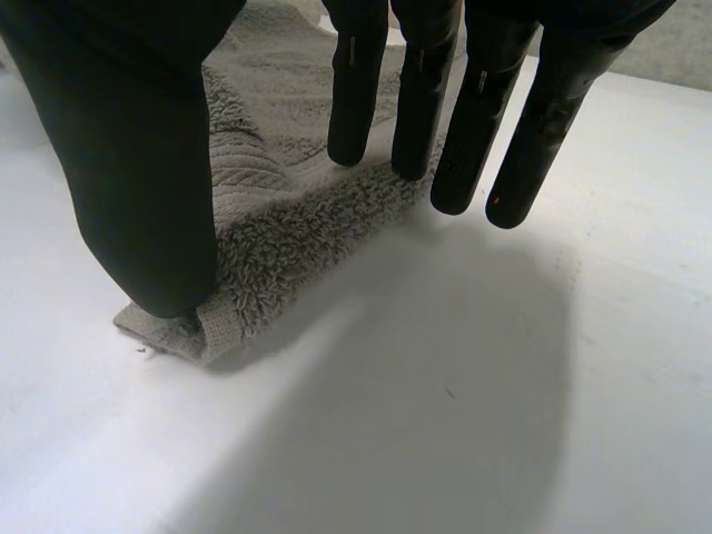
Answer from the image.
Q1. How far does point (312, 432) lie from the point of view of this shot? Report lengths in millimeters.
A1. About 235 millimeters

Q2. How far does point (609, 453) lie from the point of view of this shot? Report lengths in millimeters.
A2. About 228 millimeters

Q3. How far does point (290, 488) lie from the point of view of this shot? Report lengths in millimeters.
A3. About 217 millimeters

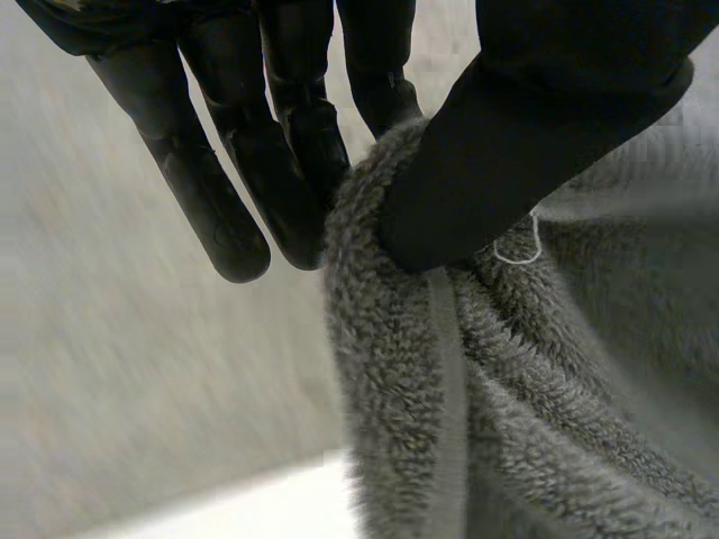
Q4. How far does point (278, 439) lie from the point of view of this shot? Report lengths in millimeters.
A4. About 623 millimeters

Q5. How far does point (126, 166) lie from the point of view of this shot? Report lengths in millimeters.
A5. About 562 millimeters

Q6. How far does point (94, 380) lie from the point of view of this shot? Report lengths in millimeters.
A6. About 547 millimeters

